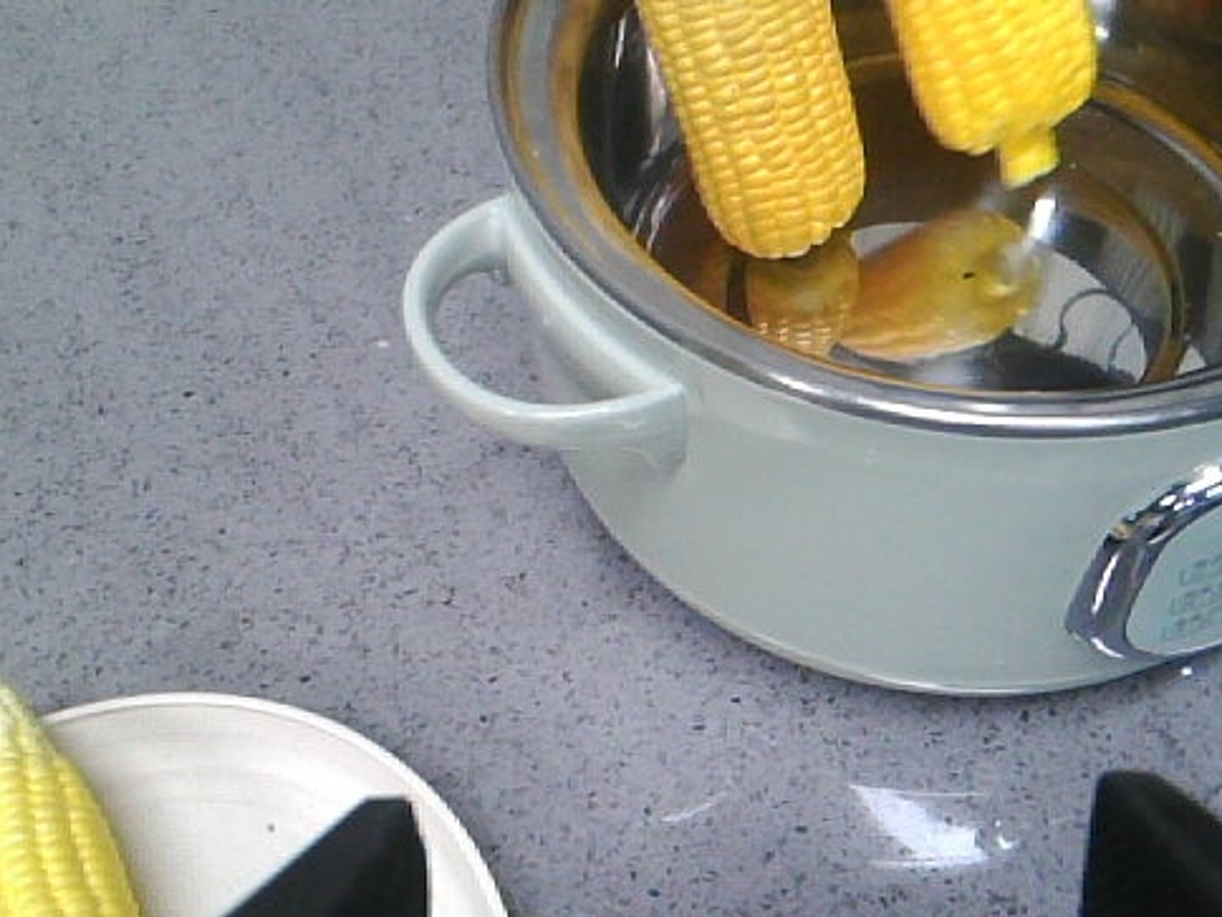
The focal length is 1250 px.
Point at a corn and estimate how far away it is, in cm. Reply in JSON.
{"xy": [758, 82], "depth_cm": 31.6}
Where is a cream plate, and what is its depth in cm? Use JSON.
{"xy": [218, 784], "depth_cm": 33.1}
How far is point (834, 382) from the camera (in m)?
0.24
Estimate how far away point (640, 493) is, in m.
0.31
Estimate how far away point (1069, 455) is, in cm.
24.1
